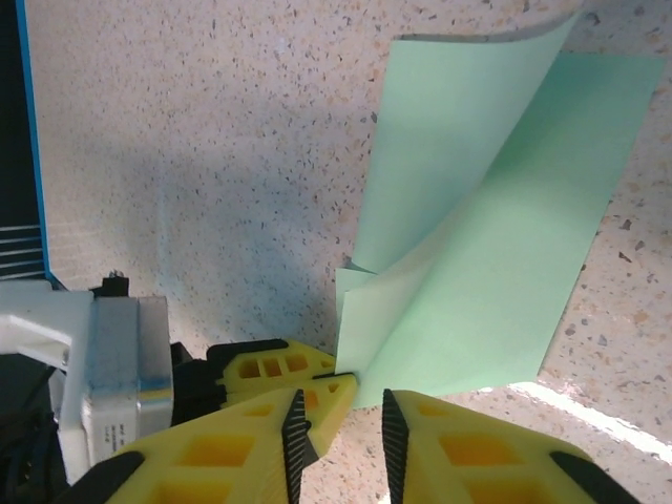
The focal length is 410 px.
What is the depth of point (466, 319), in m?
0.166
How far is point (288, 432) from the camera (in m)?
0.072
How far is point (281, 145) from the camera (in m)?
0.222
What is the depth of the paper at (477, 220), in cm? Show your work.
Physical size ≈ 9.2 cm
Endpoints: (370, 178), (582, 261)
Apparent size = √((582 − 370)² + (261 − 178)²) = 228 px
Depth = focal length × physical size / apparent size = 410 × 9.2 / 228 = 16.5 cm
